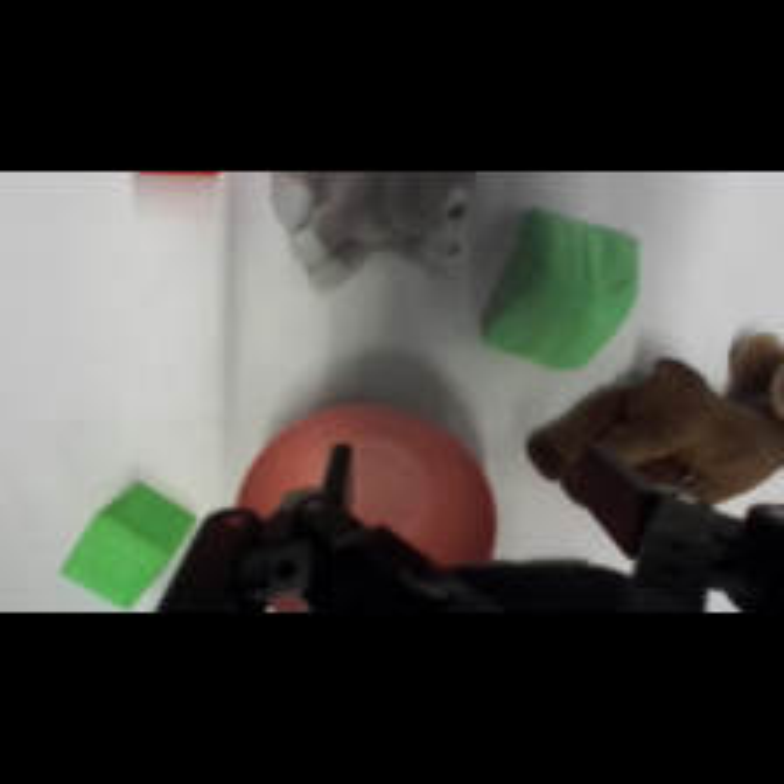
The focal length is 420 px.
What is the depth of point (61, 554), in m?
0.36
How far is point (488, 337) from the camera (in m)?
0.30
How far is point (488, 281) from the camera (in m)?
0.31
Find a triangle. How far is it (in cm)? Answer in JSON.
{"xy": [561, 288], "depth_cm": 26.1}
